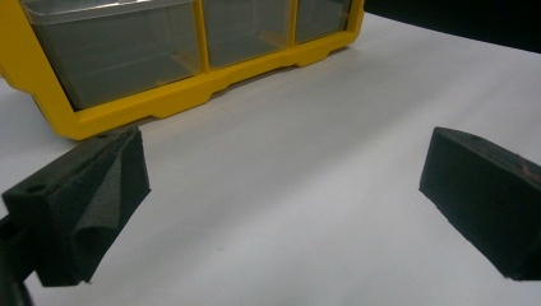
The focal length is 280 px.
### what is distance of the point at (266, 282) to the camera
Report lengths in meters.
0.148m

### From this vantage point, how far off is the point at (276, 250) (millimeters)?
162mm

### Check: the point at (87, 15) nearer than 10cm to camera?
nope

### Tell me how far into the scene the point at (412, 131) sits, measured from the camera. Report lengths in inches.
10.4in

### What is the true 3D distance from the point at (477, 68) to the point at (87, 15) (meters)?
0.467m

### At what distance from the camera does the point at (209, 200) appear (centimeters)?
18.9cm

